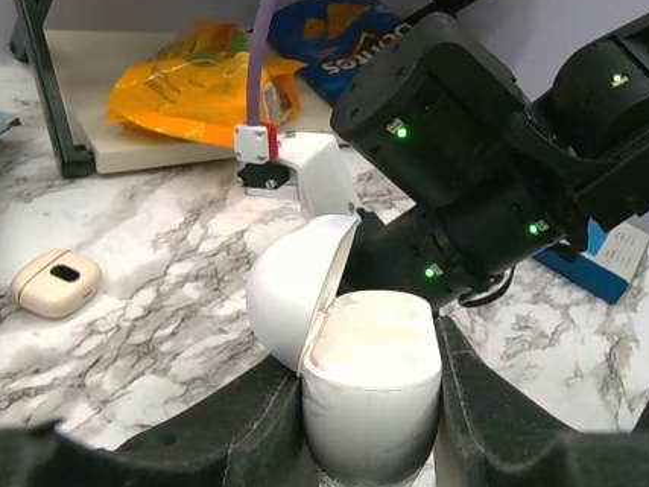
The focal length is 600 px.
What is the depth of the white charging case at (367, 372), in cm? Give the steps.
Physical span ≈ 4.9 cm
Opposite edges: (299, 229), (415, 473)
Apparent span = √((415 - 299)² + (473 - 229)²) = 270 px
Depth = focal length × physical span / apparent span = 600 × 4.9 / 270 = 10.9 cm
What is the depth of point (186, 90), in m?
0.529
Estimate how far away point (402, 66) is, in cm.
24.8
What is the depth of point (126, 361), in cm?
39.3
